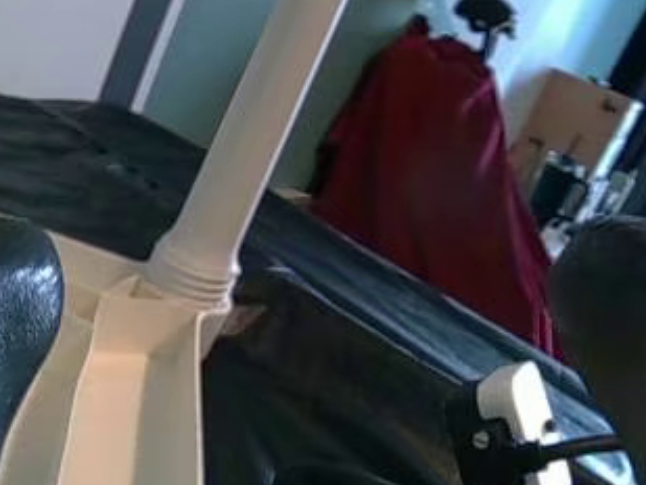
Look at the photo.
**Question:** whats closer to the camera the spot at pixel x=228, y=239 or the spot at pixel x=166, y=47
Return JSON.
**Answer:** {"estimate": "spot at pixel x=228, y=239"}

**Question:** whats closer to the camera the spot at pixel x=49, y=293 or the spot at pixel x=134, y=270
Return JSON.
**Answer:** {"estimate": "spot at pixel x=49, y=293"}

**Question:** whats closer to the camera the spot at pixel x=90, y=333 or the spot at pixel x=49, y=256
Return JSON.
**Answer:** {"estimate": "spot at pixel x=49, y=256"}

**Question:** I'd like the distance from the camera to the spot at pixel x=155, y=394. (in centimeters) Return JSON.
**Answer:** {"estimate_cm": 37.1}

